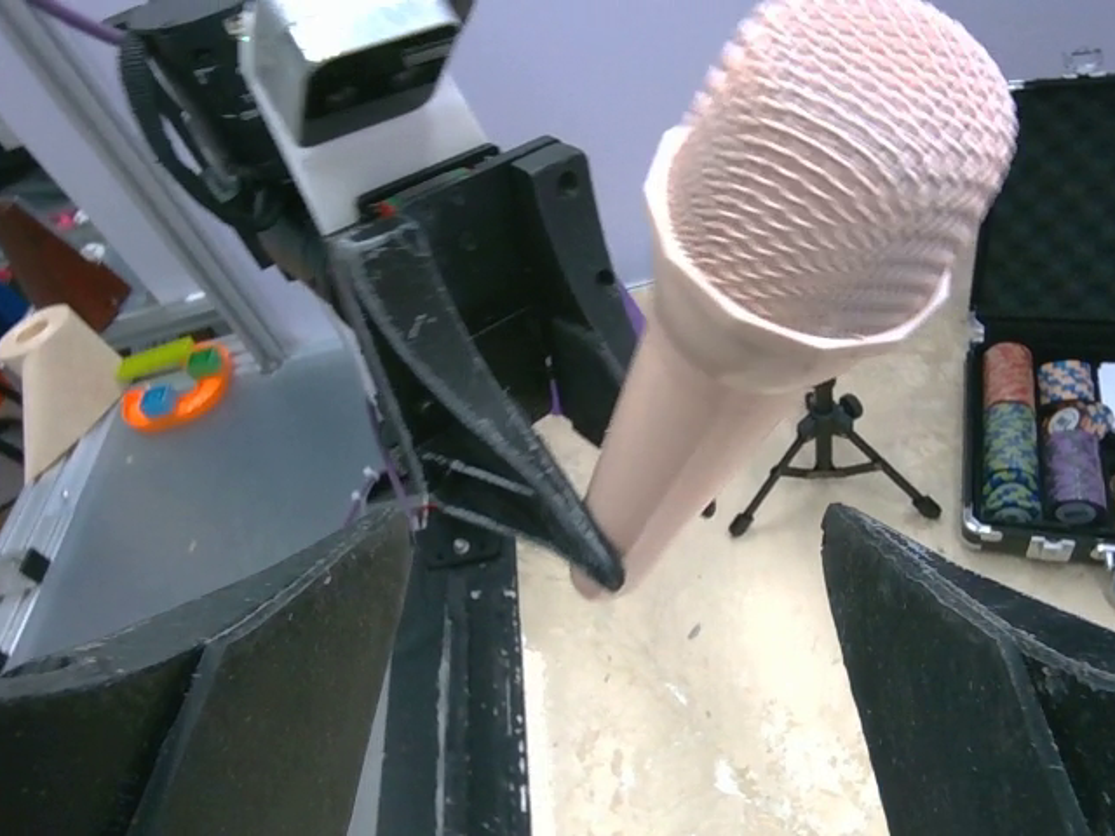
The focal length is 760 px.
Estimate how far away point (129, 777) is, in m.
0.07
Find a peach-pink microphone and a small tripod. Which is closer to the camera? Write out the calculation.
Peach-pink microphone: at (833, 164), depth ≈ 10.0 cm
Small tripod: at (828, 425), depth ≈ 59.6 cm
Comparison: 10.0 < 59.6
Closer: peach-pink microphone
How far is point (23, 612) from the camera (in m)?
0.75
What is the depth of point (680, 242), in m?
0.12
